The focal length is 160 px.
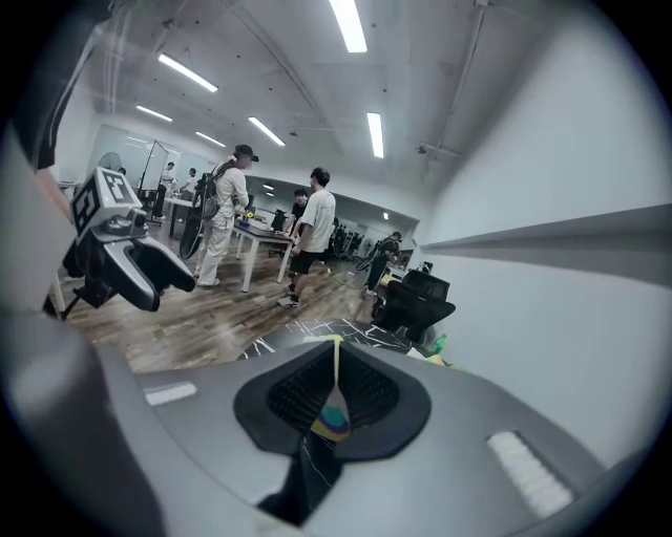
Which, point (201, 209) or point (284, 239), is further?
point (284, 239)

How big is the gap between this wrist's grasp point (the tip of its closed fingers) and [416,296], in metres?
1.07

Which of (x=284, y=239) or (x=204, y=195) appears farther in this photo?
(x=284, y=239)

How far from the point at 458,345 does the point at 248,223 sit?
110.66 inches

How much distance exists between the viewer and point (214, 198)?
1270mm

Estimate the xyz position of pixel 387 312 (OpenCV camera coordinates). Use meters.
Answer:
(0.405, 0.414, 1.276)

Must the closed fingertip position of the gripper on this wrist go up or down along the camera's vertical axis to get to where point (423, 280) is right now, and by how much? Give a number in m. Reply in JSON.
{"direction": "down", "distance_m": 0.066}

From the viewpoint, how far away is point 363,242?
5.24 metres

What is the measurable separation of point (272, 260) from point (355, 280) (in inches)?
87.21

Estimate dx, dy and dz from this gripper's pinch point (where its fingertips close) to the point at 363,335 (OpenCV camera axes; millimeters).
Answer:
(102, 236, 493)

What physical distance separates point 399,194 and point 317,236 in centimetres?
313.3

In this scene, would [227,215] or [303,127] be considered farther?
[303,127]

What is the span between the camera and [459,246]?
1.74 m

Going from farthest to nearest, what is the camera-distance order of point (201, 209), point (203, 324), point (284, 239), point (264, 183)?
point (264, 183), point (284, 239), point (201, 209), point (203, 324)

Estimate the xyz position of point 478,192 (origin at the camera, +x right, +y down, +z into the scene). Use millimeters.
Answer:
(1455, -746, 1273)

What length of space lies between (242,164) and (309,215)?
2.964 feet

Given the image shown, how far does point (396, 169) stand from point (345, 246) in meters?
2.87

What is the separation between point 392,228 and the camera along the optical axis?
4.83 m

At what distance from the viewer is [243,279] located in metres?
2.11

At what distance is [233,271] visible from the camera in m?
2.21

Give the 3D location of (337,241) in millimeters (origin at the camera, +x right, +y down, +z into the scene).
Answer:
(-82, -722, 5285)

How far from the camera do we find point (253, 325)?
4.425 ft

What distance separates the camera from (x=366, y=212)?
4.92m

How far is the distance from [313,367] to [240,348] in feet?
4.49

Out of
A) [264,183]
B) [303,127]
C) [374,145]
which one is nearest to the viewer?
[374,145]

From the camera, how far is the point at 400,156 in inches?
119.93

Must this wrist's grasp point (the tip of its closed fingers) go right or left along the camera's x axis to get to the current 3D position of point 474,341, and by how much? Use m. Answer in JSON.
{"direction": "right", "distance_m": 0.966}
